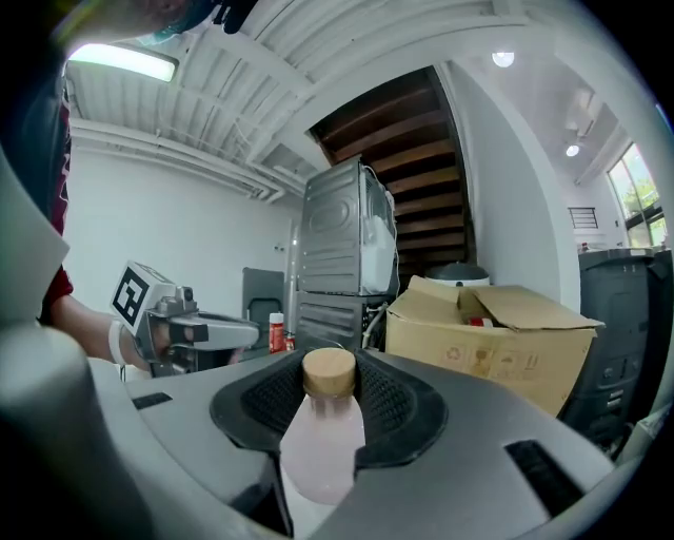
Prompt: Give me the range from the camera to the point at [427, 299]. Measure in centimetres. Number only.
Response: 69.1

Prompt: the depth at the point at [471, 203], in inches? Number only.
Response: 60.0

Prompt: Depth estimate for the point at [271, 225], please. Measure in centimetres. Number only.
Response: 240.8

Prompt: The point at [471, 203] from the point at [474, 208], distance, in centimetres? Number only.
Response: 11.5

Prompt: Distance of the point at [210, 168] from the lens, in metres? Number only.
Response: 1.457

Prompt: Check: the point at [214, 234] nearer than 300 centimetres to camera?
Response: yes

